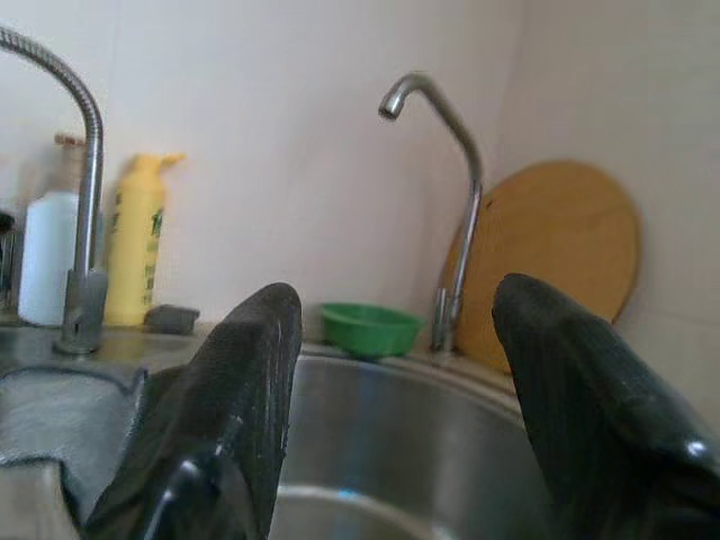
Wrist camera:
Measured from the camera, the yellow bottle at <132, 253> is 496 millimetres away.
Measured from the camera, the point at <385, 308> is 681 millimetres away.
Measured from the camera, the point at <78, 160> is 476 millimetres away.
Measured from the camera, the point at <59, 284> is 464 millimetres away.
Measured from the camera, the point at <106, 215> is 508 millimetres away.
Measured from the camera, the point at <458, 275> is 668 millimetres away.
